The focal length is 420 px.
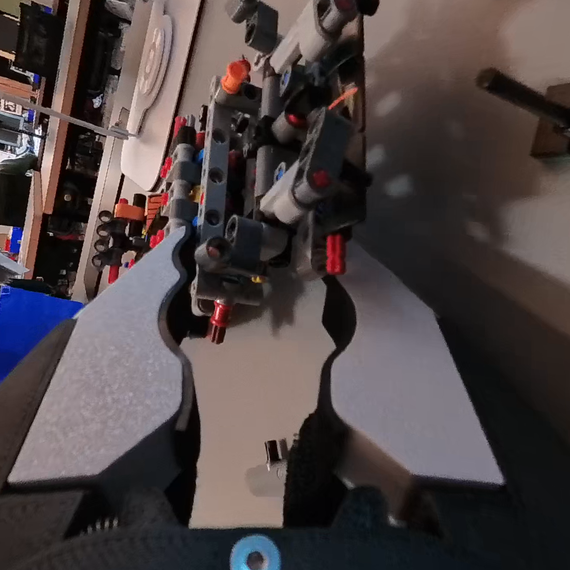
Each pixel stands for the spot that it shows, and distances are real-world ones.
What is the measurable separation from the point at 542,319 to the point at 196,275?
0.287ft

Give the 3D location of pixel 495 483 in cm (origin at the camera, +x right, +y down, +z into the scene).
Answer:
(3.0, 2.9, 6.4)

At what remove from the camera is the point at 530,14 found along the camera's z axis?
110 mm

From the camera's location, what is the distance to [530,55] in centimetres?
10.9

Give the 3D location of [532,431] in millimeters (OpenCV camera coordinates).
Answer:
(40, 24, 72)

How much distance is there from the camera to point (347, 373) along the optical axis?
0.08 metres

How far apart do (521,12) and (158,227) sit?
0.513 ft

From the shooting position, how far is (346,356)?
8.4cm

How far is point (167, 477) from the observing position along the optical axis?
72 millimetres

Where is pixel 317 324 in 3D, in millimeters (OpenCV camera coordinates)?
(12, 15, 164)

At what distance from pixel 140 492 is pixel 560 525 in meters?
0.06

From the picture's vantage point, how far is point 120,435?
0.219 feet

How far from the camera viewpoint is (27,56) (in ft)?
9.75

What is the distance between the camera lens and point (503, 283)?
108 millimetres

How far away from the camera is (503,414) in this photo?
0.07 m

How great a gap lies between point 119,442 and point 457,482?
0.05 m
